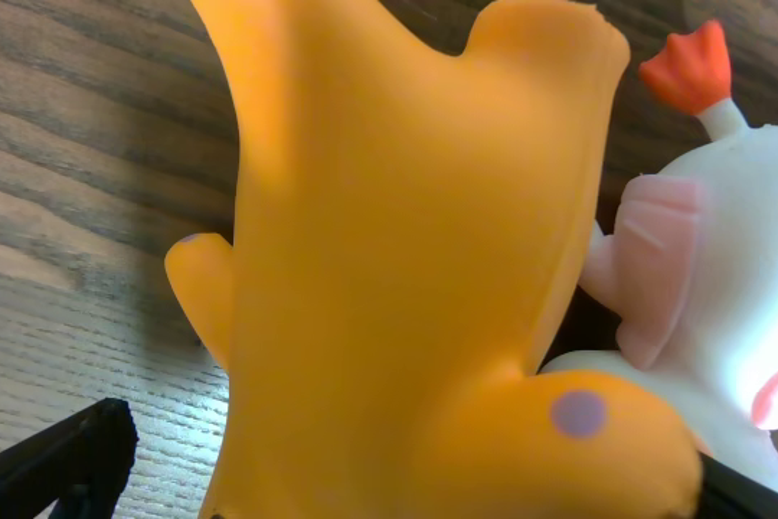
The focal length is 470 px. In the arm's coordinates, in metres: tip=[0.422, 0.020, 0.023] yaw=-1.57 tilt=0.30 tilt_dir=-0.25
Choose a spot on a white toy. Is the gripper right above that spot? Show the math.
White toy: pixel (695, 268)
Spot straight below the gripper: (343, 425)
Offset right in the image ≈ 0.067 m
Offset up in the image ≈ 0.034 m
Image right, in the arm's axes = (cos(yaw), sin(yaw)) = (cos(-1.57), sin(-1.57)) = (0.001, -1.000)
Image up, in the arm's axes = (-sin(yaw), cos(yaw)) = (1.000, 0.001)
Move = offset right × image right + offset up × image up = 0.067 × (0.001, -1.000) + 0.034 × (1.000, 0.001) = (0.034, -0.067) m
Goal = tip + move = (0.422, 0.020) + (0.034, -0.067) = (0.456, -0.047) m
Distance to move = √(0.034² + (-0.067)²) = 0.075 m
Lined up (within 0.02 m)? 0.075 ≥ 0.02, so no
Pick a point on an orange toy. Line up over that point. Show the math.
Orange toy: pixel (375, 310)
Spot straight below the gripper: (343, 425)
Offset right in the image ≈ 0.004 m
Offset up in the image ≈ 0.030 m
Image right, in the arm's axes = (cos(yaw), sin(yaw)) = (cos(-1.57), sin(-1.57)) = (0.001, -1.000)
Image up, in the arm's axes = (-sin(yaw), cos(yaw)) = (1.000, 0.001)
Move = offset right × image right + offset up × image up = 0.004 × (0.001, -1.000) + 0.030 × (1.000, 0.001) = (0.030, -0.004) m
Goal = tip + move = (0.422, 0.020) + (0.030, -0.004) = (0.452, 0.016) m
Distance to move = √(0.030² + (-0.004)²) = 0.030 m
Lined up before the move (within 0.02 m)? 0.030 ≥ 0.02, so no
